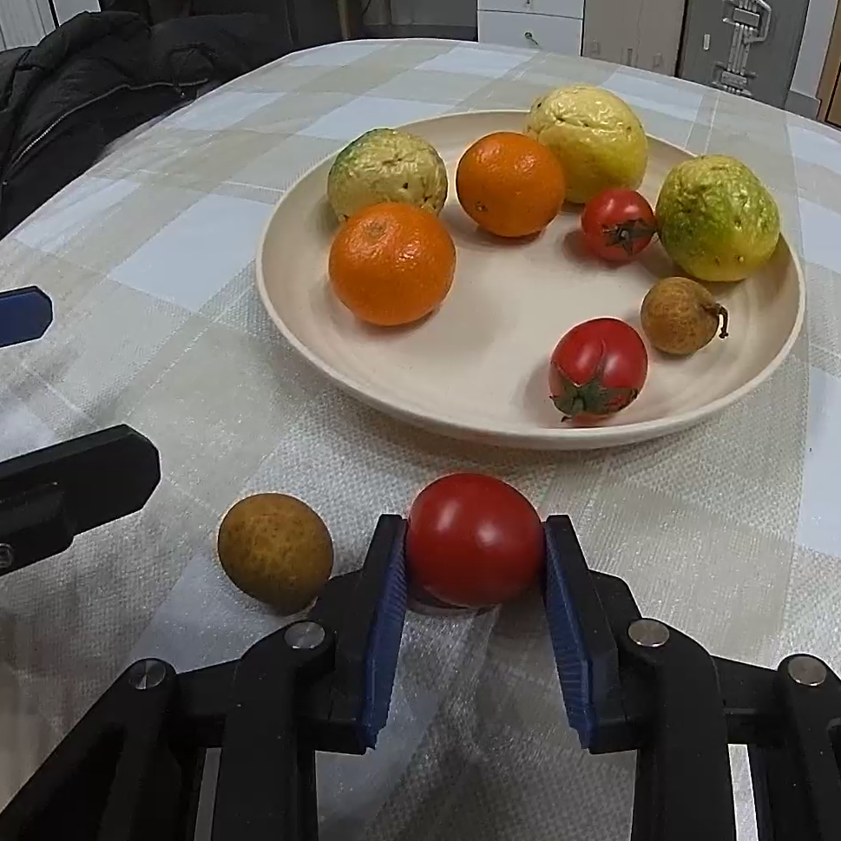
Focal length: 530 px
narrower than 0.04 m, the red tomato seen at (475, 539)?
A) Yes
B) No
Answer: A)
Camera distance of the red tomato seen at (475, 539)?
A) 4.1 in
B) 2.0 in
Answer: A)
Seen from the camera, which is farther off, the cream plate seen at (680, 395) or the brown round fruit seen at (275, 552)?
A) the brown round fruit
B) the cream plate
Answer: B)
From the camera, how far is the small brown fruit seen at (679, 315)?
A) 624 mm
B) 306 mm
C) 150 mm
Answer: C)
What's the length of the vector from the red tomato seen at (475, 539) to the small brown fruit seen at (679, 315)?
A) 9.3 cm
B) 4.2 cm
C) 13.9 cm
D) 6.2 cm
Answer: A)
